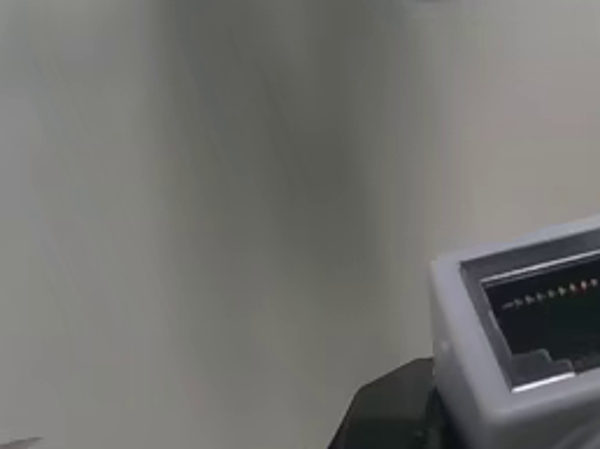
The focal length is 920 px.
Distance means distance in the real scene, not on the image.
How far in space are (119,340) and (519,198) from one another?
5.6 centimetres

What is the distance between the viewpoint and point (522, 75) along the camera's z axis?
0.147 meters

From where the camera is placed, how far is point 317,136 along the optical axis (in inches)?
5.57

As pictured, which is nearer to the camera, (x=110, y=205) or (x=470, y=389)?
(x=470, y=389)

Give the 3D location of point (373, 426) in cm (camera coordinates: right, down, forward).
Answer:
(0.6, 1.7, 7.7)

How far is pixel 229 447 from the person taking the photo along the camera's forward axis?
0.105m

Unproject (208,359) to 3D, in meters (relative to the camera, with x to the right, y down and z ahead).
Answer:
(-0.011, 0.016, 0.114)

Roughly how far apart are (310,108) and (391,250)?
0.033 m

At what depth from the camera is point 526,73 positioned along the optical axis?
147 millimetres

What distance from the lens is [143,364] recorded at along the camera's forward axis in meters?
0.115

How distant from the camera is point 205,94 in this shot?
0.498 ft

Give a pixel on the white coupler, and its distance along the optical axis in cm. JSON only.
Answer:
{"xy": [580, 396], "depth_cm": 6.5}

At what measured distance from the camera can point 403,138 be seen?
13.9 cm

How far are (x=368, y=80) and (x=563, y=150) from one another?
0.113ft

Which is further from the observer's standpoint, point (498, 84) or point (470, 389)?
point (498, 84)

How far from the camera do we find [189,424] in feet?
0.355
